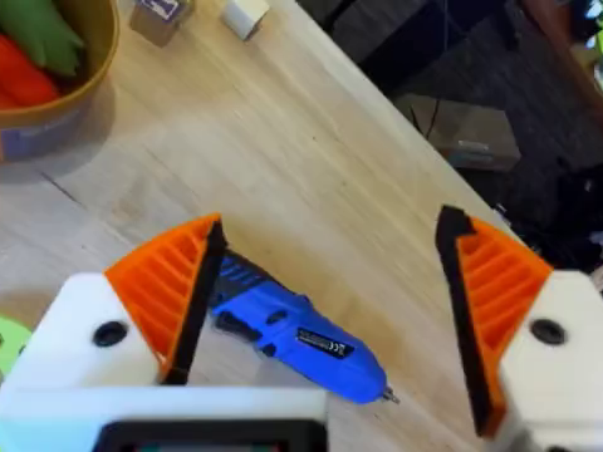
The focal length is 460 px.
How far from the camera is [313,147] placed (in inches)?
18.05

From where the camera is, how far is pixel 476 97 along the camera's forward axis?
85.63 inches

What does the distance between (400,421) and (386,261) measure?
5.83 inches

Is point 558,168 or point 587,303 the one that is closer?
point 587,303

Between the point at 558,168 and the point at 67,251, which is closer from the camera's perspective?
the point at 67,251

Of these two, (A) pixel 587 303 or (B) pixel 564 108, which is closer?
(A) pixel 587 303

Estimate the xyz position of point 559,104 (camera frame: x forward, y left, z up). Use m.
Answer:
(2.585, -1.486, 0.699)

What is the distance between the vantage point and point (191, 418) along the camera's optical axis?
0.092 metres

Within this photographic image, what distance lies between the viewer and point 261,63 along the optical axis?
1.505ft

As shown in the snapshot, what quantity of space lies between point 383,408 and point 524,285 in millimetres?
315

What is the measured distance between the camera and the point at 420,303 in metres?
0.468

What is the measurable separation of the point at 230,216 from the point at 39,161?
0.468ft

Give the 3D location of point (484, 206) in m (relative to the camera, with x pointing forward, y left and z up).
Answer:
(0.570, -0.230, 0.025)

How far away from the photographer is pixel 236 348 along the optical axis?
35.8cm

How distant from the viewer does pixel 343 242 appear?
442 millimetres

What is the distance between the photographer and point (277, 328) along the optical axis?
0.339 metres

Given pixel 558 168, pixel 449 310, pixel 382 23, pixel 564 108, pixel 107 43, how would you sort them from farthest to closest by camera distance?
pixel 564 108 → pixel 558 168 → pixel 382 23 → pixel 449 310 → pixel 107 43

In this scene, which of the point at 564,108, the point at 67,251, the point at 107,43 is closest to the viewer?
the point at 107,43

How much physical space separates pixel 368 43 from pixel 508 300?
1.964 meters

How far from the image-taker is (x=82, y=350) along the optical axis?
0.367ft

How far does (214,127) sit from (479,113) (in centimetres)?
176.5

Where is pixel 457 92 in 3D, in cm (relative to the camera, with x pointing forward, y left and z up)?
(210.4, -72.7, 62.3)

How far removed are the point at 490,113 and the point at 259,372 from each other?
6.363 feet
